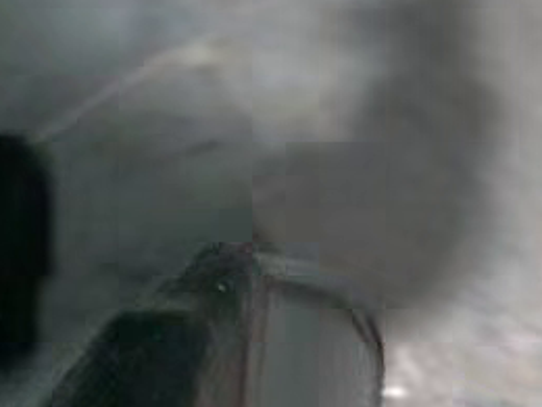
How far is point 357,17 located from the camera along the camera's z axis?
626mm

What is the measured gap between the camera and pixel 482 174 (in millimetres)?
615

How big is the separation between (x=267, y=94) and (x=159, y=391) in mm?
574

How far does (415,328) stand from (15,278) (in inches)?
11.67

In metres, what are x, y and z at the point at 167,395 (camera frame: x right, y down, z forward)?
(-0.008, 0.015, 0.067)

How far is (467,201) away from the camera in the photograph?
0.616 metres

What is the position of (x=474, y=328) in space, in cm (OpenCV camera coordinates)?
(15.2, 9.4, 61.5)

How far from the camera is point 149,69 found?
0.643m

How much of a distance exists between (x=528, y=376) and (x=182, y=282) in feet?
1.875

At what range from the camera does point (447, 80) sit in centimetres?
61.9

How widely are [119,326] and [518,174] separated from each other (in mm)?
573

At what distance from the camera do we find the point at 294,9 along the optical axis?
631mm

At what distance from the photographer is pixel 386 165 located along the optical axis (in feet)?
2.043

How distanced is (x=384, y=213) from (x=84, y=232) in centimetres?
22.3

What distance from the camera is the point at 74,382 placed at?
0.071 metres

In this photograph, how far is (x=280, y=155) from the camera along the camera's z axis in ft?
2.073

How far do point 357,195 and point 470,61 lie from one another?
13.0 cm

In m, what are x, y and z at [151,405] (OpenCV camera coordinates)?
(-0.009, 0.016, 0.066)
